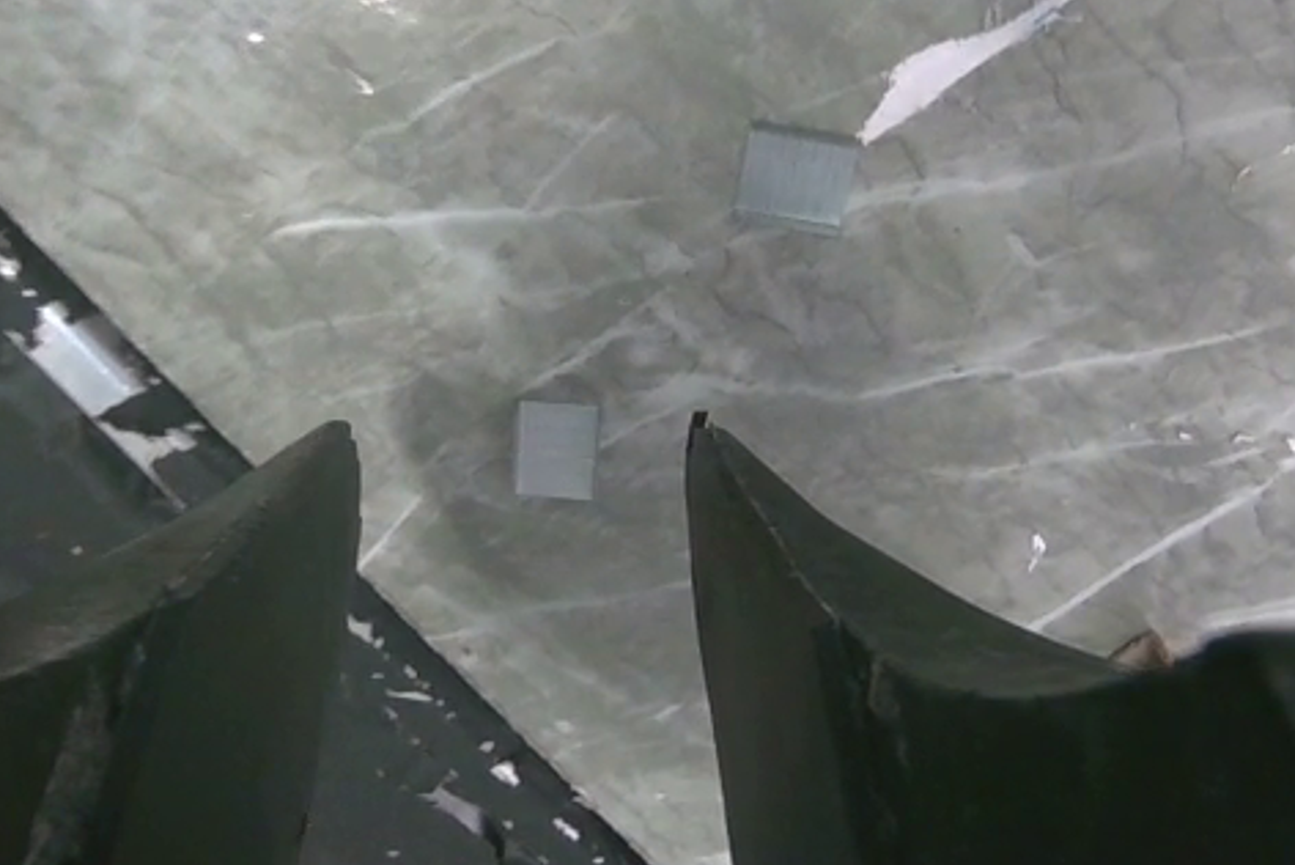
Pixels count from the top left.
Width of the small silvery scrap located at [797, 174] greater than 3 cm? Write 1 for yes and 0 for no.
0
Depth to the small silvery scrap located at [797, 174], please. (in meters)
Roughly 0.146 m.
